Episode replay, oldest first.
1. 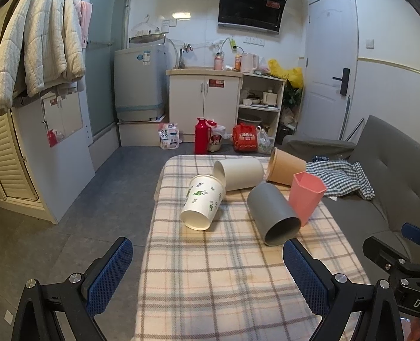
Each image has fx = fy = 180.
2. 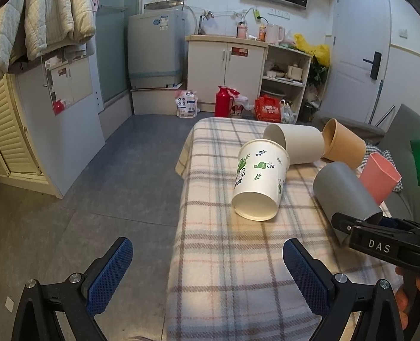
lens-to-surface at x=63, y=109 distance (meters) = 0.77
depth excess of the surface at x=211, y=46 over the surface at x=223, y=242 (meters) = 1.22
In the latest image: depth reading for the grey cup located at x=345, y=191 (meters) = 0.18
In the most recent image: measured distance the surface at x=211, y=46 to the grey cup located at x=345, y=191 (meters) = 1.70
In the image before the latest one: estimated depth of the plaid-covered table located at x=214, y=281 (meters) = 0.23
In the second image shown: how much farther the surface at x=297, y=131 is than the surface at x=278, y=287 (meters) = 0.12
